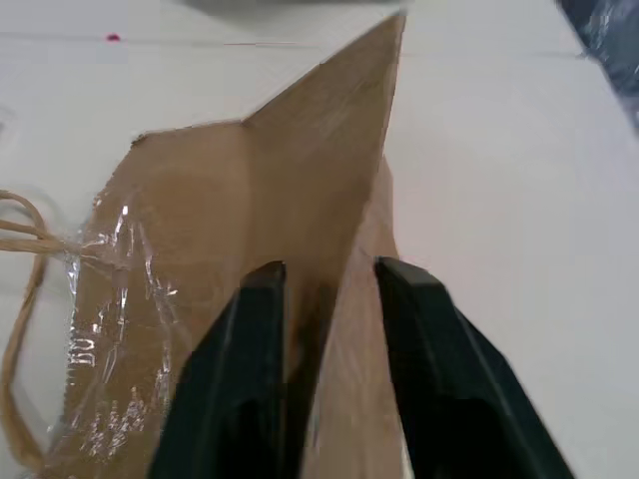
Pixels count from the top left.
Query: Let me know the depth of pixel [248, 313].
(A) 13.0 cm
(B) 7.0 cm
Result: B
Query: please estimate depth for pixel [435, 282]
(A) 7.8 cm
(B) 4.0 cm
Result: A
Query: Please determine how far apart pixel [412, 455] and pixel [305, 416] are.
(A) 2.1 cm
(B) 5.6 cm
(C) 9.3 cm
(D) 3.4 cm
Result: A
